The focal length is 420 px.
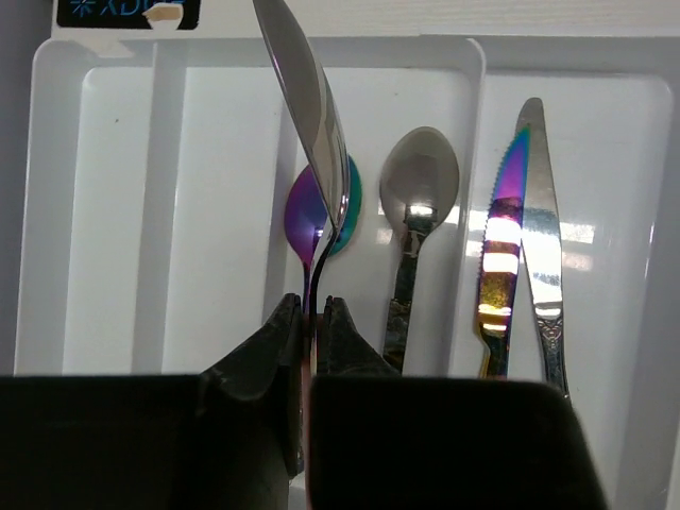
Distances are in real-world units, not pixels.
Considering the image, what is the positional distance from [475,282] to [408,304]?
0.129 feet

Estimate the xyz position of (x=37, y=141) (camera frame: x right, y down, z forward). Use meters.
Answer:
(-0.185, -0.074, 0.259)

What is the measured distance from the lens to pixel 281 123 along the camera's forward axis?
244 mm

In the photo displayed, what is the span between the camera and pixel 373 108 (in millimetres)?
243

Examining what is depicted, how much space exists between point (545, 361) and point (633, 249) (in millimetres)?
75

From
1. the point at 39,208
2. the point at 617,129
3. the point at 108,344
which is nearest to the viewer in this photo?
the point at 617,129

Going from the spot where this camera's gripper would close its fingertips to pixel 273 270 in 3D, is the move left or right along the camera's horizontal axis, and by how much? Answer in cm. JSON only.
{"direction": "left", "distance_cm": 3.0}

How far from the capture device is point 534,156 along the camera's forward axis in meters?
0.226

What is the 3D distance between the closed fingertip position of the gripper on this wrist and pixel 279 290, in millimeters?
109

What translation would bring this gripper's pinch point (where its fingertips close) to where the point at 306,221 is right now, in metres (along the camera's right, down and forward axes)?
(-0.008, -0.037, 0.077)

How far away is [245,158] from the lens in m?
0.260

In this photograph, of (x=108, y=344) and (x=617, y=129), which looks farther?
(x=108, y=344)

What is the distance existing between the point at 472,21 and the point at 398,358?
0.641 ft

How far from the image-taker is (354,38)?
0.701 feet

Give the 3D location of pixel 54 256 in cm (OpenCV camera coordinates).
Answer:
(-18.7, -0.2, 27.8)

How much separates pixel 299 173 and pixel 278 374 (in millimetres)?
187

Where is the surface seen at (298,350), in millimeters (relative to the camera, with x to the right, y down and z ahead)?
(-8, 22, 101)

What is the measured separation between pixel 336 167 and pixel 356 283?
13.2 centimetres

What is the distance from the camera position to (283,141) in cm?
24.4

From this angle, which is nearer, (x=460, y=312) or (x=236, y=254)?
(x=460, y=312)

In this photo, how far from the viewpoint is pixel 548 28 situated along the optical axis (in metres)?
0.226

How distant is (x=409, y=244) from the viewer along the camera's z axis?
0.229 metres

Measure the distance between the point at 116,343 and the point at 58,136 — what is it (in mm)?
143

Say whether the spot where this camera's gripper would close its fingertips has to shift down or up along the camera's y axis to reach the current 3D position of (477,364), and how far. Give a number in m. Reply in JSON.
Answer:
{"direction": "down", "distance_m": 0.043}

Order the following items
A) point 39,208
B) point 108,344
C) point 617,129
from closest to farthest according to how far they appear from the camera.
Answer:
1. point 617,129
2. point 39,208
3. point 108,344

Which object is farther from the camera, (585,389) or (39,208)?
(39,208)

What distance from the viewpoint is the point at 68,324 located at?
0.291 m
